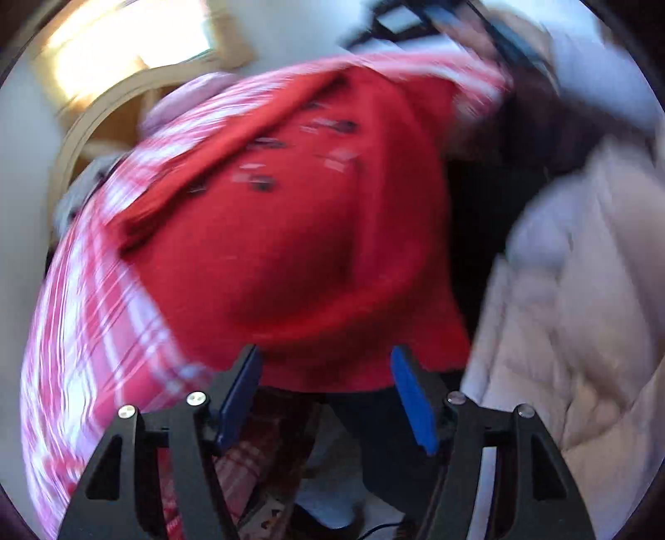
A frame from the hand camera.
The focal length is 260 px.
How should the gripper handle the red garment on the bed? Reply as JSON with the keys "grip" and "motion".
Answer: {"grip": "pinch a fold of the fabric gently, away from the buttons", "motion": "lift slowly so it does not snag or drag the bedding"}
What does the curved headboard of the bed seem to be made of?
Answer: The curved headboard seems to be made of wood.
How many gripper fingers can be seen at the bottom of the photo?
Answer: Two gripper fingers can be seen.
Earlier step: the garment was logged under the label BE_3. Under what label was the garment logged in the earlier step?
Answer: The garment was logged under the label BE_3.
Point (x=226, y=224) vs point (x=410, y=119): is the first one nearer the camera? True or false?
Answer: True
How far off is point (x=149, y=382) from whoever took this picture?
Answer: 121 millimetres
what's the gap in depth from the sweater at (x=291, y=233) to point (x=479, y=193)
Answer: 91 millimetres
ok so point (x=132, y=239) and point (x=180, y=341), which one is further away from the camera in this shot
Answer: Point (x=132, y=239)
